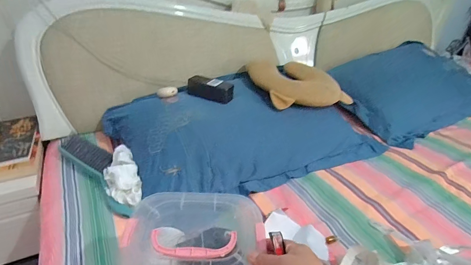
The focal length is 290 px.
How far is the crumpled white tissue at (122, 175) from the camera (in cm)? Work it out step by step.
Edges: (122, 144), (131, 206)
Physical size ≈ 14.3 cm
Size in pixels = √((131 - 122)² + (206 - 144)²) = 63 px
Distance = focal length · physical size / size in pixels = 290 · 14.3 / 63 = 65.8 cm
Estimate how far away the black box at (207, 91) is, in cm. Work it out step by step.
Edges: (187, 82), (233, 94)
Physical size ≈ 13.9 cm
Size in pixels = √((233 - 187)² + (94 - 82)²) = 48 px
Distance = focal length · physical size / size in pixels = 290 · 13.9 / 48 = 84.0 cm
